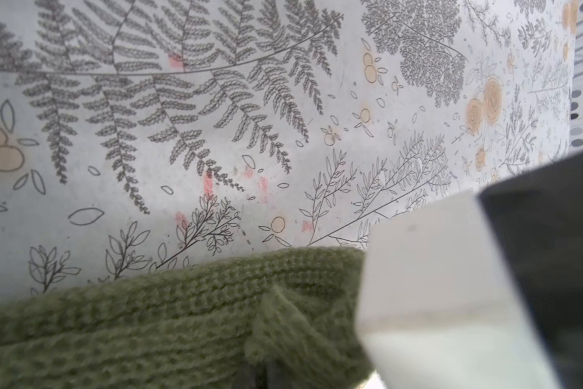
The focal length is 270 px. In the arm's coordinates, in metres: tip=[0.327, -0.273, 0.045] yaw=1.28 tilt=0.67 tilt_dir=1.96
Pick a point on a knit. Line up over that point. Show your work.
Knit: at (133, 354)
Going straight down, the gripper lands at: (251, 367)
Offset right in the picture ≈ -0.038 m
Offset up in the picture ≈ 0.009 m
Picture right, in the arm's axes = (cos(yaw), sin(yaw)) = (cos(1.28), sin(1.28)) = (0.287, 0.958)
Picture up, in the arm's axes = (-sin(yaw), cos(yaw)) = (-0.958, 0.287)
Move = offset right · picture right + offset up · picture up = -0.038 · (0.287, 0.958) + 0.009 · (-0.958, 0.287) = (-0.020, -0.034) m
Goal = tip + move = (0.327, -0.273) + (-0.020, -0.034) = (0.307, -0.307) m
Length of the move = √((-0.020)² + (-0.034)²) = 0.039 m
Already lined up (within 0.02 m)? 0.039 ≥ 0.02, so no
